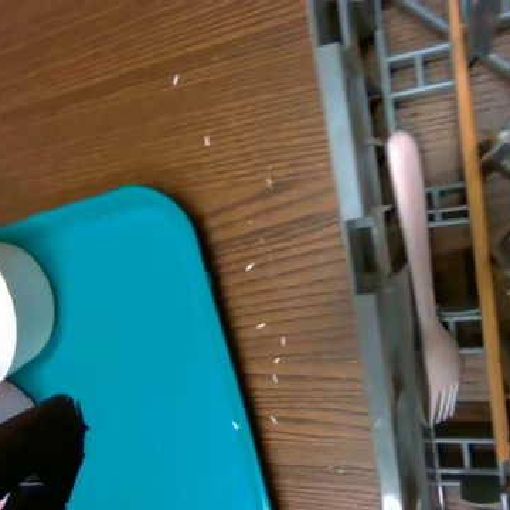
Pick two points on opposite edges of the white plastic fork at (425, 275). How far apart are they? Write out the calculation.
Actual size ≈ 15.6 cm
Opposite edges: (402, 130), (449, 417)
Size in pixels = √((449 - 402)² + (417 - 130)²) = 291 px
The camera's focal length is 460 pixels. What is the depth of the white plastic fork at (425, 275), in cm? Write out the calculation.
Distance from the camera = focal length × actual size / size in pixels = 460 × 15.6 / 291 = 24.7 cm
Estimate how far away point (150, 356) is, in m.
0.339
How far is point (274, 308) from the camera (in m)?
0.304
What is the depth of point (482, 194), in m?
0.226
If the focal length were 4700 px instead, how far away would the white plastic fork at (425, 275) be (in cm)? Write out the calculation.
Distance from the camera = focal length × actual size / size in pixels = 4700 × 15.6 / 291 = 252.0 cm
